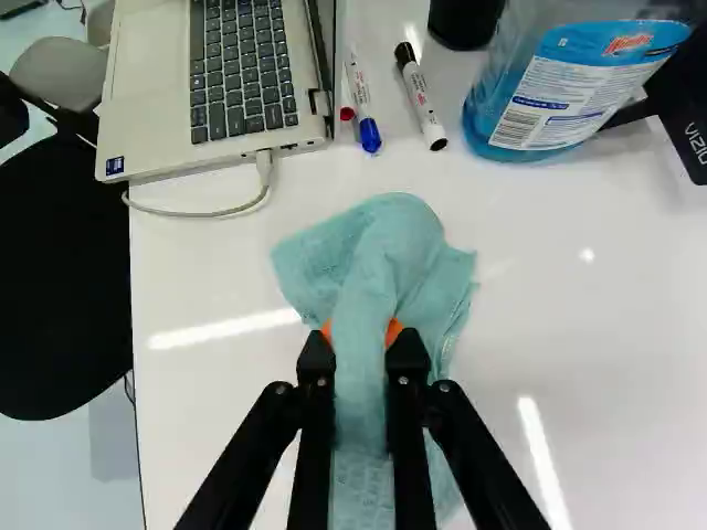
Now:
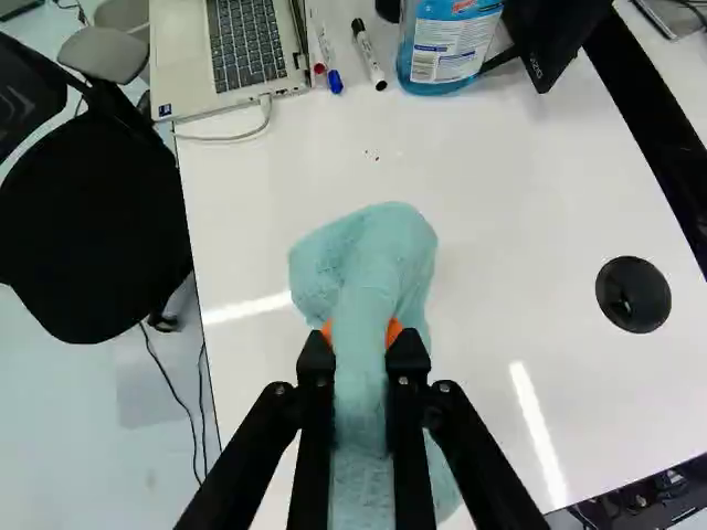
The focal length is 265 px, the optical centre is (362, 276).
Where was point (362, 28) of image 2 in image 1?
[412, 57]
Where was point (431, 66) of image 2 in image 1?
[530, 128]
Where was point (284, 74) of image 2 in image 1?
[294, 121]
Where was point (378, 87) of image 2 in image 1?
[434, 147]
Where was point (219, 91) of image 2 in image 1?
[196, 141]
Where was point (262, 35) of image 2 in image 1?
[265, 61]
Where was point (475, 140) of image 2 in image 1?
[582, 238]
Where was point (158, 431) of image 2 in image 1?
[135, 486]
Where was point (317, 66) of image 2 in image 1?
[343, 112]
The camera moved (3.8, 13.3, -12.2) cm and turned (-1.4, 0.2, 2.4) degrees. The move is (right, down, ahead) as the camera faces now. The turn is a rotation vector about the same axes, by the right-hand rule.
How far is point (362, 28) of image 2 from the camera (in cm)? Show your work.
Same point in image 1: (412, 57)
Lens distortion: small
With the camera's turn undone = (412, 57) rotated by (1.4, -0.2, -2.4) degrees = (403, 44)
Parallax in x = 403 - 362 = 41 px
Pixels from centre = 403 - 362 = 41 px
Depth = (focal length * move right - pixels from centre * move ahead) / parallax = (265 * 3.8 - 41 * (-12.2)) / 41 = (1007 - (-500.2)) / 41 = 1507.2 / 41 = 36.8 cm
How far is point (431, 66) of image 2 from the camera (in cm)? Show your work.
Same point in image 1: (530, 128)
Lens distortion: small
With the camera's turn undone = (530, 128) rotated by (1.4, -0.2, -2.4) degrees = (525, 113)
Parallax in x = 525 - 431 = 94 px
Pixels from centre = 525 - 362 = 163 px
Depth = (focal length * move right - pixels from centre * move ahead) / parallax = (265 * 3.8 - 163 * (-12.2)) / 94 = (1007 - (-1988.6)) / 94 = 2995.6 / 94 = 31.9 cm
